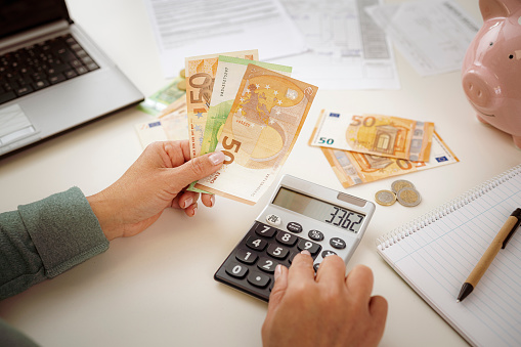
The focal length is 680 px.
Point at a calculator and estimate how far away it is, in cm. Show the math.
Position in the image: (296, 234)
Opposite edges: (216, 279), (359, 198)
Span in the image = √((359 − 216)² + (279 − 198)²) = 164 px
True span ≈ 14.5 cm
Depth = focal length × true span / span in the image = 680 × 14.5 / 164 = 60.1 cm
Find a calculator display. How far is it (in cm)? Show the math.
Position in the image: (319, 210)
Opposite edges: (276, 196), (361, 223)
Span in the image = √((361 − 276)² + (223 − 196)²) = 89 px
True span ≈ 8.0 cm
Depth = focal length × true span / span in the image = 680 × 8.0 / 89 = 61.1 cm
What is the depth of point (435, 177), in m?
0.668
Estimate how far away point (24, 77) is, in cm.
74.7
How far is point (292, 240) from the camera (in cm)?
59.3
